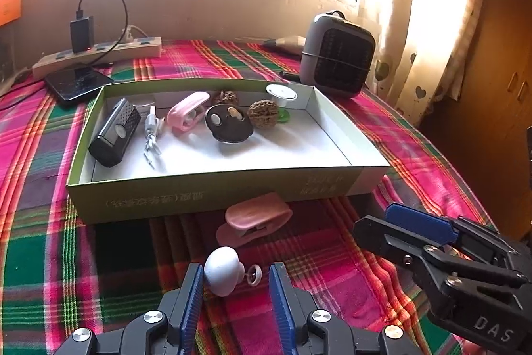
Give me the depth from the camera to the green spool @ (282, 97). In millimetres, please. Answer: around 227 millimetres
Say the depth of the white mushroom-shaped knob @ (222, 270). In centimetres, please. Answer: around 11.5 centimetres
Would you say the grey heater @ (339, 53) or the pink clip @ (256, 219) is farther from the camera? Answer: the grey heater
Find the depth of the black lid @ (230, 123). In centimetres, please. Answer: around 20.6 centimetres
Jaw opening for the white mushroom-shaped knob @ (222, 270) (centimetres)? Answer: around 2.2 centimetres
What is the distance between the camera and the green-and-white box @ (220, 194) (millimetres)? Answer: around 149 millimetres
